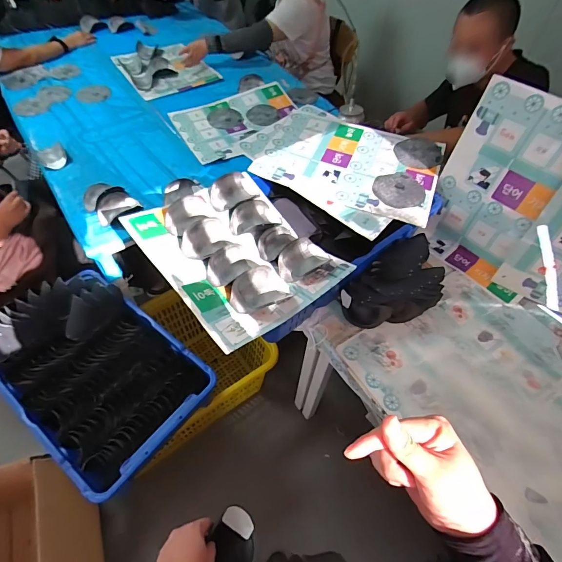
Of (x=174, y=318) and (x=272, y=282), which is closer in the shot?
(x=272, y=282)

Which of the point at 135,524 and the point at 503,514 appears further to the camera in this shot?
the point at 135,524

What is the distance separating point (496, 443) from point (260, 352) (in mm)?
905

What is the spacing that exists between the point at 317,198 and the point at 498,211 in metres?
0.515

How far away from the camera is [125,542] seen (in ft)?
4.454

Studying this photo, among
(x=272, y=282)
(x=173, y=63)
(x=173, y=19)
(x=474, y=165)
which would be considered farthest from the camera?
(x=173, y=19)

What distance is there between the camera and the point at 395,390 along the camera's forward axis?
89.6 cm

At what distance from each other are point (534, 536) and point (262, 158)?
1124 mm

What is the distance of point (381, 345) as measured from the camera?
3.137 ft

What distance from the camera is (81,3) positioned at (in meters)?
2.118

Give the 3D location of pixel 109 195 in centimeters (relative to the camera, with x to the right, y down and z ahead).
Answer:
(-57.6, -28.7, 121.3)

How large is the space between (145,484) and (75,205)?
3.610ft

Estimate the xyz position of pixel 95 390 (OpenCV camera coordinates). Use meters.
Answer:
(-0.563, 0.333, 1.103)

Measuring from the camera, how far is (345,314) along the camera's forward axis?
1016mm

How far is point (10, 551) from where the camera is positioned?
124.6cm

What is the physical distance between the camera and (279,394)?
1646 mm

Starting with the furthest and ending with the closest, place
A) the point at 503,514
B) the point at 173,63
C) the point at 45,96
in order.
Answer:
the point at 173,63 > the point at 45,96 > the point at 503,514

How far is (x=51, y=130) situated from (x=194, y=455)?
1.476 meters

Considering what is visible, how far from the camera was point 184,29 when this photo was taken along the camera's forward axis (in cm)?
224.0

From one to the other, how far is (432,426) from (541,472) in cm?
72.2

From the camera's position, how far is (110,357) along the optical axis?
116.7 centimetres

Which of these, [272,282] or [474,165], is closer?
[272,282]

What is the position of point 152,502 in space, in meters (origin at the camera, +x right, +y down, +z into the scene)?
(-0.511, 0.879, 1.440)
